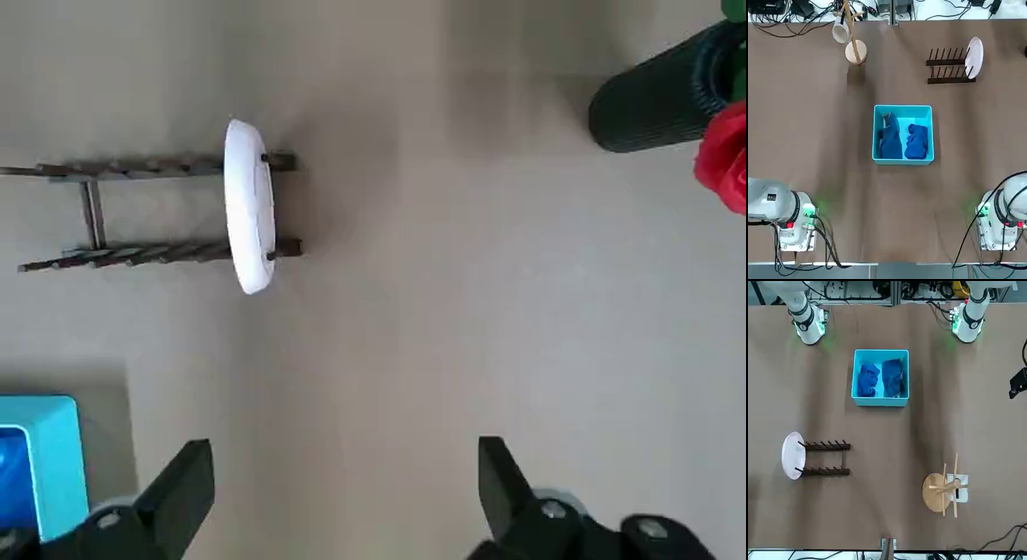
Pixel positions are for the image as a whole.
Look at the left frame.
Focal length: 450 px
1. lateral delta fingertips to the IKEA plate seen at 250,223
4.2 in left
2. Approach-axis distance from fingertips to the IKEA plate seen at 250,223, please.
10.7 in
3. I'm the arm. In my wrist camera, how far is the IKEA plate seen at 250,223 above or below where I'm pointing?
3.1 in up
